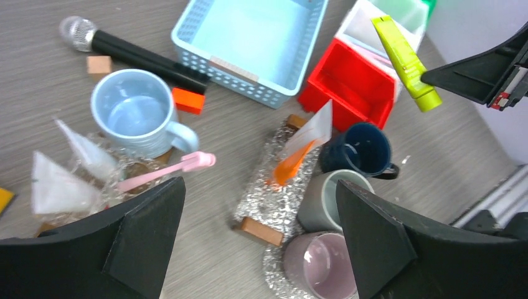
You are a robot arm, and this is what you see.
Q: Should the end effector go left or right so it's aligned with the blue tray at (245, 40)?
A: left
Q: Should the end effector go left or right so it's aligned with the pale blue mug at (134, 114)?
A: left
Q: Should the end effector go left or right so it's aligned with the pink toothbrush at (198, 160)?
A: left
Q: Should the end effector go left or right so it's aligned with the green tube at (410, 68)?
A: right
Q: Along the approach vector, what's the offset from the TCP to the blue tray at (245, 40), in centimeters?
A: 41.9
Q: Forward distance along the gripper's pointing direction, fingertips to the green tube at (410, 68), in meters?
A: 0.243
